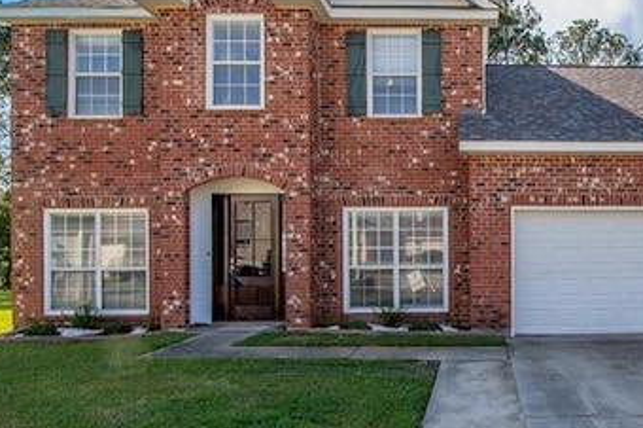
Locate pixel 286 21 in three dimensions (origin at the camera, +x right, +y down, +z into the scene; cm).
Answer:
(-56, -332, 1149)

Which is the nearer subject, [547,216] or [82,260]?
[547,216]

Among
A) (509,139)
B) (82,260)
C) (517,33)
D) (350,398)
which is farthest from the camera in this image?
(517,33)

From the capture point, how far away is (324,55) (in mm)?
12101

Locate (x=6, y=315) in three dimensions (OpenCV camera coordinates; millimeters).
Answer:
(-7201, 2352, 16646)

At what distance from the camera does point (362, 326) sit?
37.7 ft

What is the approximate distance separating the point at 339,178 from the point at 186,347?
3.94m

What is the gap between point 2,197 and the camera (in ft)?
110

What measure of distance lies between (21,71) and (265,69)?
459 cm

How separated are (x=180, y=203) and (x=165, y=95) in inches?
74.1

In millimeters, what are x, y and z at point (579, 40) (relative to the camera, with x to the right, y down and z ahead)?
(12833, -8647, 30912)

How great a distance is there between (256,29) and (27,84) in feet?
14.4

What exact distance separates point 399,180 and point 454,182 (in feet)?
3.28

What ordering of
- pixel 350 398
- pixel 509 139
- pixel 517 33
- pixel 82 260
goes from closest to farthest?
pixel 350 398
pixel 509 139
pixel 82 260
pixel 517 33

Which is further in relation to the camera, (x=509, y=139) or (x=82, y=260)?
(x=82, y=260)

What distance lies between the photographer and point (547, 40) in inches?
1221

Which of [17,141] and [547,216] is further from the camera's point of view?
[17,141]

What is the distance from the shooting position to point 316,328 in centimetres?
1159

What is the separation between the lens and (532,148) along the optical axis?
34.4ft

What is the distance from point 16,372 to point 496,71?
10.4 metres

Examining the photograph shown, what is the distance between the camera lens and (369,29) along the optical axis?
12.0m

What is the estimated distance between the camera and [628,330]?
1042cm

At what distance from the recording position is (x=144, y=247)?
1249 cm
